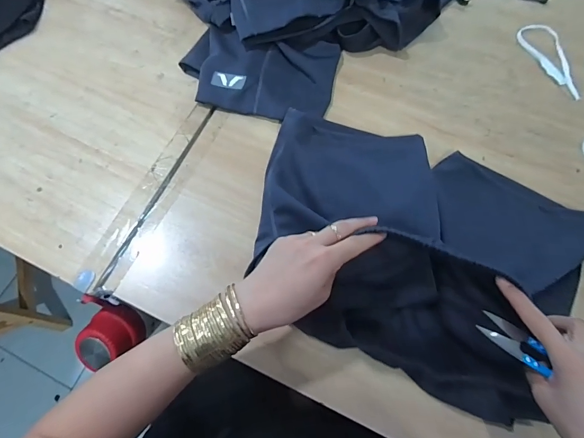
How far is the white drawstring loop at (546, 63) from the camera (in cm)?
62.7
